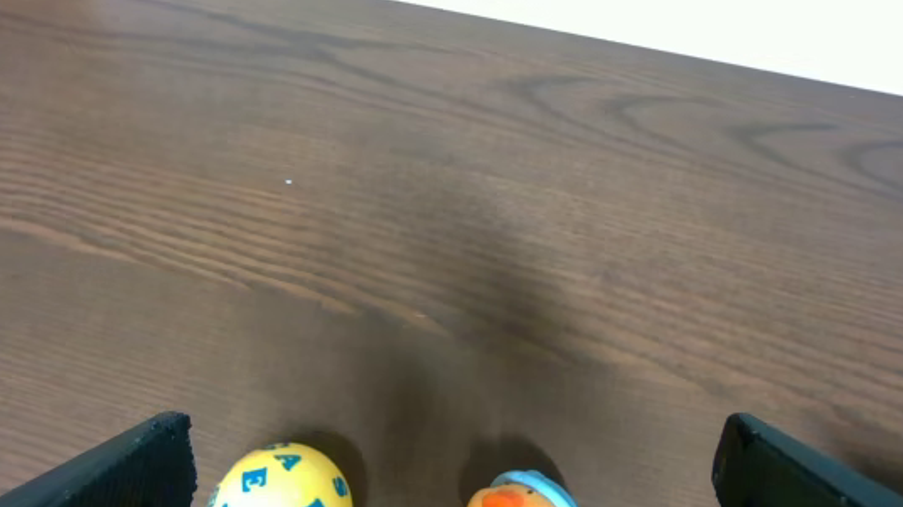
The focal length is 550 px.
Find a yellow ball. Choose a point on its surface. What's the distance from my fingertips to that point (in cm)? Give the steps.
Where the fingertips would meet: at (441, 444), depth: about 9.5 cm
Yellow ball: at (280, 504), depth: about 23.1 cm
Ahead = object depth - fingertip depth = 23.1 - 9.5 = 13.6 cm
Right of the fingertips: about -7.0 cm
Down from the fingertips: about 7.4 cm
Total distance = sqrt(ahead^2 + right^2 + down^2) = sqrt(13.6^2 + (-7.0)^2 + 7.4^2) = 17.0 cm
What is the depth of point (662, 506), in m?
0.30
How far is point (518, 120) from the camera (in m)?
0.47
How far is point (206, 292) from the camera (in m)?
0.36
